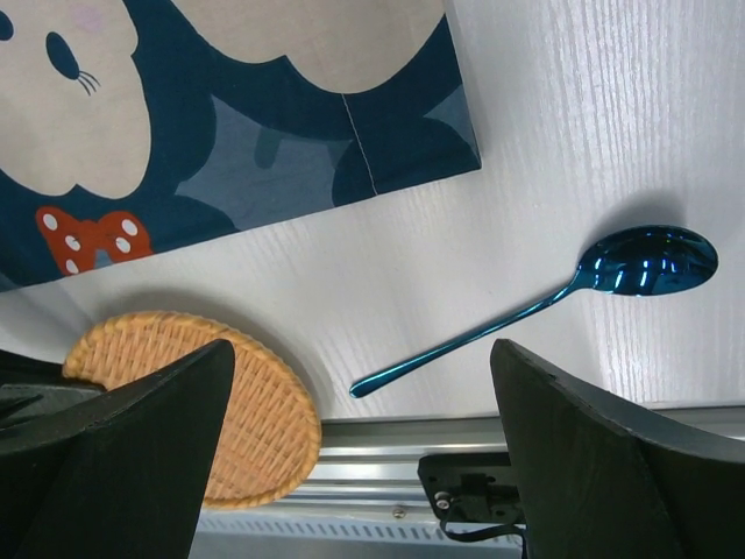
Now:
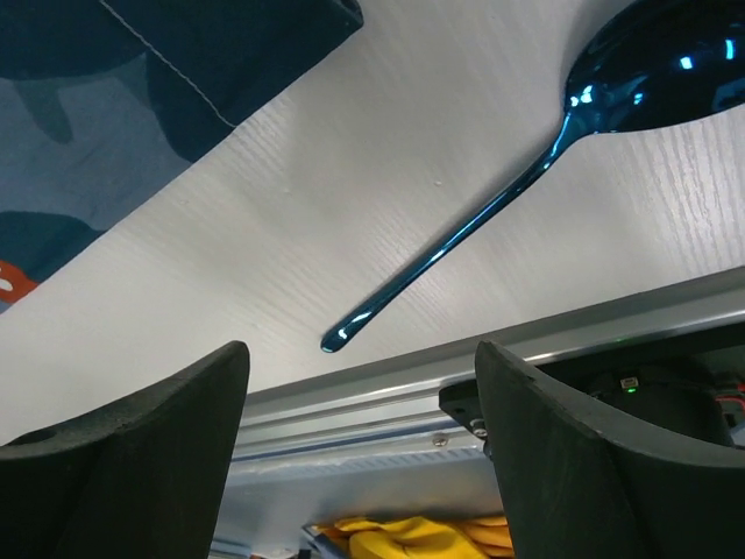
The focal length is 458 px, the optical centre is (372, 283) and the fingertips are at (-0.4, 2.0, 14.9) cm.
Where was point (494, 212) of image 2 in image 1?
[518, 319]
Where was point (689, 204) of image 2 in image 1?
[632, 349]
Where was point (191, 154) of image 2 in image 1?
[340, 201]
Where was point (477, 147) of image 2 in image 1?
[521, 276]
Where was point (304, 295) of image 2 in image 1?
[360, 343]
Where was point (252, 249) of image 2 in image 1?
[344, 294]
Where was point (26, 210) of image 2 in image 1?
[198, 199]
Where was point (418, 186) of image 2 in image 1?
[477, 289]
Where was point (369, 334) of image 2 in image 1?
[389, 391]
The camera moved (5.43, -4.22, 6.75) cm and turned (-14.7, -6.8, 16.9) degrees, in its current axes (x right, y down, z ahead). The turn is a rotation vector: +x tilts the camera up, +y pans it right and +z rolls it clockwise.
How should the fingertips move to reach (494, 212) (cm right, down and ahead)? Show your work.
In image 1: (518, 319)
Lens distortion: small
Corrected for the turn = (518, 319) rotated by (14.7, 6.8, -16.9) degrees = (571, 145)
Shift in x = 571 - 494 = 77 px
Pixels from centre = 571 - 372 = 199 px
Depth = (focal length · move right - pixels from centre · move ahead) / shift = (458 · 5.43 - 199 · 6.75) / 77 = (2486.94 - 1343.25) / 77 = 1143.69 / 77 = 14.9 cm
Right of the camera = (x - centre x) · depth / focal length = (494 - 372) · 14.9 / 458 = 4.0 cm
Down from the camera = (y - centre y) · depth / focal length = (212 - 283) · 14.9 / 458 = -2.3 cm
Offset = (right, down, depth) - fingertips = (4.0, -2.3, 14.9) - (-0.4, 2.0, 14.9) = (4.4, -4.3, 0.0) cm
If I closed now, would that point be between the fingertips? no
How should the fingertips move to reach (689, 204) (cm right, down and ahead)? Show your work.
In image 1: (632, 349)
Lens distortion: small
Corrected for the turn = (632, 349) rotated by (14.7, 6.8, -16.9) degrees = (706, 138)
Shift in y = 138 - 204 = -66 px
Pixels from centre = 138 - 283 = -145 px
Depth = (focal length · move down - pixels from centre · move ahead) / shift = (458 · (-4.22) - (-145) · 6.75) / (-66) = (-1932.76 - (-978.75)) / (-66) = -954.01 / (-66) = 14.5 cm
Right of the camera = (x - centre x) · depth / focal length = (689 - 372) · 14.5 / 458 = 10.0 cm
Down from the camera = (y - centre y) · depth / focal length = (204 - 283) · 14.5 / 458 = -2.5 cm
Offset = (right, down, depth) - fingertips = (10.0, -2.5, 14.5) - (-0.4, 2.0, 14.9) = (10.4, -4.5, -0.4) cm
If I closed now, would that point be between the fingertips? no
